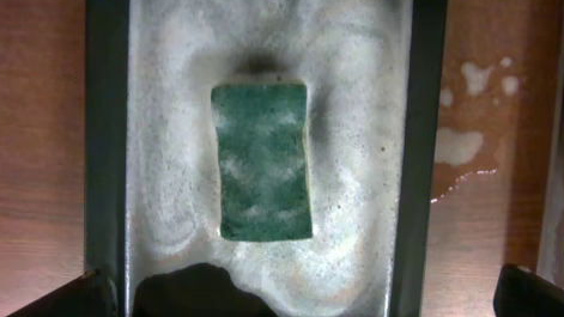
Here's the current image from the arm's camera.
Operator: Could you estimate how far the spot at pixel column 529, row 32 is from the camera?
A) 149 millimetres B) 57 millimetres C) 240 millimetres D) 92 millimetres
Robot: C
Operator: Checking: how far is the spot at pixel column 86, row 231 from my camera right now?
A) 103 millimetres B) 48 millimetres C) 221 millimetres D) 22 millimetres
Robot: C
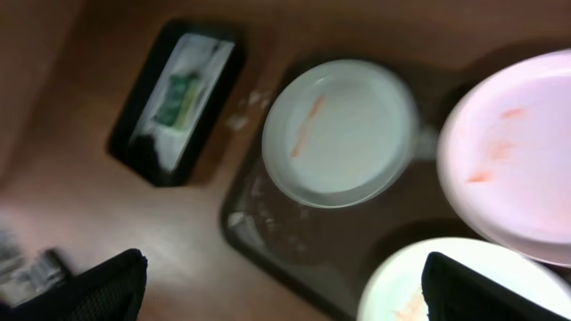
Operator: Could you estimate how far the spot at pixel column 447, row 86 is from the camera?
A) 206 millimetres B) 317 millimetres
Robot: B
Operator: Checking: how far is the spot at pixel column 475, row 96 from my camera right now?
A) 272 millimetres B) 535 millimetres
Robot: A
